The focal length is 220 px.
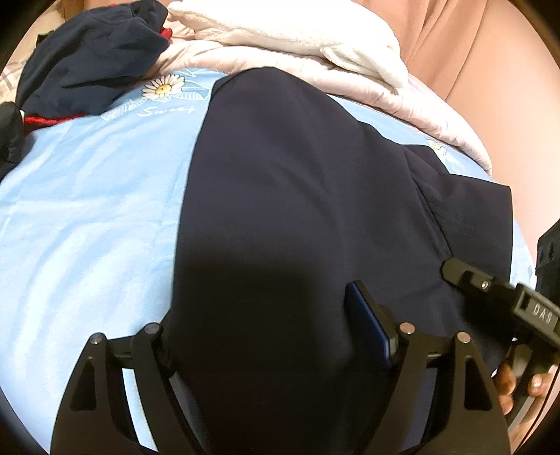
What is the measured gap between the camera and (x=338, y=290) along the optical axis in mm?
108

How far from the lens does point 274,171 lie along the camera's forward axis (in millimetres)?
131

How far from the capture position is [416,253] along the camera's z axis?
14.3 cm

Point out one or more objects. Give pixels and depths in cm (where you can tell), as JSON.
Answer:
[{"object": "light blue bed sheet", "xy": [88, 210]}, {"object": "pink quilt", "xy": [385, 95], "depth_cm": 38.7}, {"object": "white fleece blanket", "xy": [298, 35]}, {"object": "navy garment", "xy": [301, 217], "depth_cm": 12.1}]

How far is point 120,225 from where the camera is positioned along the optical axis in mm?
131

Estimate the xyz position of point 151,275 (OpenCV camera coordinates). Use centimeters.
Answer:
(-8.3, 3.0, 11.9)

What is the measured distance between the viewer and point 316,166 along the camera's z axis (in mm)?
142

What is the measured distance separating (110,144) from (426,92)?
2.936ft

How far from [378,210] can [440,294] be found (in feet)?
0.288

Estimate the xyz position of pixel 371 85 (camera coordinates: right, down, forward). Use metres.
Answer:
(0.213, -0.331, 0.378)

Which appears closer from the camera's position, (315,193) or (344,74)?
(315,193)

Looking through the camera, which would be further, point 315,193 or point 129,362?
point 315,193

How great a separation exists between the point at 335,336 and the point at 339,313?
1.3 centimetres

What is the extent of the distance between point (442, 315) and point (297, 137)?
0.175 meters

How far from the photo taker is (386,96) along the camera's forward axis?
390 millimetres

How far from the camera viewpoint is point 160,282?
0.387 ft

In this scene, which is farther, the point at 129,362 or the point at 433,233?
the point at 433,233

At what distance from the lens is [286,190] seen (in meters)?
0.126
